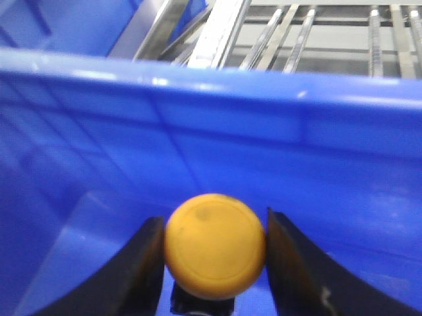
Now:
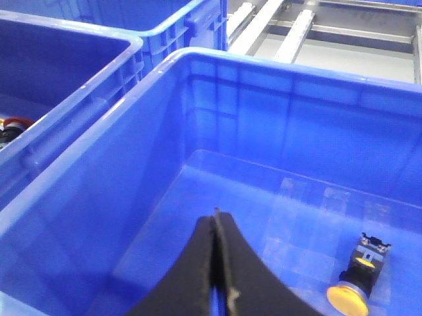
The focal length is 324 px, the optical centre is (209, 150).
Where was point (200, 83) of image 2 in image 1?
[14, 113]
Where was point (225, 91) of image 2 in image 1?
[61, 123]
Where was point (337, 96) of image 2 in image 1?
[253, 127]
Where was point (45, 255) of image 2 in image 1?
out of view
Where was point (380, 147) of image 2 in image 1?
[373, 202]
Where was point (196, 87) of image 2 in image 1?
[14, 118]
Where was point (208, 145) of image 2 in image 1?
[100, 186]
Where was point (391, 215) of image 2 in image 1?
[407, 294]
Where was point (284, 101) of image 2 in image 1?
[160, 136]
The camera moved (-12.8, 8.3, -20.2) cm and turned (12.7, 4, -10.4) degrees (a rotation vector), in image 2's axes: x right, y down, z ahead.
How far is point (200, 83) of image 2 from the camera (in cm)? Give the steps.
Match in image 1: (14, 113)
Lens distortion: small
Corrected for the turn = (14, 113) rotated by (-12.7, -4, 10.4) degrees = (-12, 147)
Disparity in x = -12 - 200 = -212 px
Pixels from centre = -12 - 209 = -221 px
Depth = (focal length * move right - pixels from centre * move ahead) / disparity = (324 * (-12.8) - (-221) * (-20.2)) / (-212) = (-4147.2 - 4464.2) / (-212) = -8611.4 / (-212) = 40.6 cm
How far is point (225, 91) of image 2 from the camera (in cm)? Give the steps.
Match in image 1: (61, 123)
Lens distortion: small
Corrected for the turn = (61, 123) rotated by (-12.7, -4, 10.4) degrees = (34, 166)
Disparity in x = 34 - 225 = -191 px
Pixels from centre = 34 - 209 = -175 px
Depth = (focal length * move right - pixels from centre * move ahead) / disparity = (324 * (-12.8) - (-175) * (-20.2)) / (-191) = (-4147.2 - 3535) / (-191) = -7682.2 / (-191) = 40.2 cm
